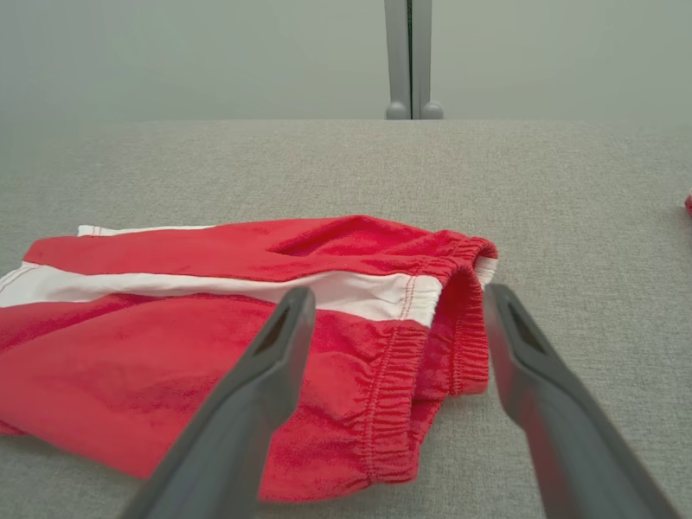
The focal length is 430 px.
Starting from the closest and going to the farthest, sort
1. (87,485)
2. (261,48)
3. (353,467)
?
(353,467) → (87,485) → (261,48)

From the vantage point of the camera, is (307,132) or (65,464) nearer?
(65,464)

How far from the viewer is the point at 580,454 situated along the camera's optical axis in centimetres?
6.2

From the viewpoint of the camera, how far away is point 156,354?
0.209 m

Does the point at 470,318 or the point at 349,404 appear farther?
the point at 470,318

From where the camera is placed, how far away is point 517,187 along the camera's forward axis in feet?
1.097

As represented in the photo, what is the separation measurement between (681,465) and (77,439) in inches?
10.64

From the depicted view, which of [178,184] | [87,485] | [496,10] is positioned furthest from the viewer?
[496,10]

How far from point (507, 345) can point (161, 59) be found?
0.937 metres

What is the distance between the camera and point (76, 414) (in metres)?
0.196

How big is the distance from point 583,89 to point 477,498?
0.740m

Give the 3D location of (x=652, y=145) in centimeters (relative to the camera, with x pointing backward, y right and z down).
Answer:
(-37.4, 28.8, -10.8)

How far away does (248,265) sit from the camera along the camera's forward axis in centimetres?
23.9

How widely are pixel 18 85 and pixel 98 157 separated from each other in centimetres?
71.8

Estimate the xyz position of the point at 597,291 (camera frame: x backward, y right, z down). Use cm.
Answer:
(-25.0, 15.5, 2.0)

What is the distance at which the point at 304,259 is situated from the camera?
23.4 centimetres

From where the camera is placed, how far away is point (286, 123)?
48.3 cm

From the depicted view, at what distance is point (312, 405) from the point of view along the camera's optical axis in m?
0.171

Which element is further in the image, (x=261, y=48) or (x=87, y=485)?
(x=261, y=48)

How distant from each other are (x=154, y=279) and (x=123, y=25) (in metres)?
0.777

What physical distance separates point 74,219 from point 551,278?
0.375 meters

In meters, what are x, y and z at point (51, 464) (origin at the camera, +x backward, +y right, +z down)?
(-0.226, -0.152, 0.106)

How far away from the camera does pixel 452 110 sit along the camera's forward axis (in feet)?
2.568
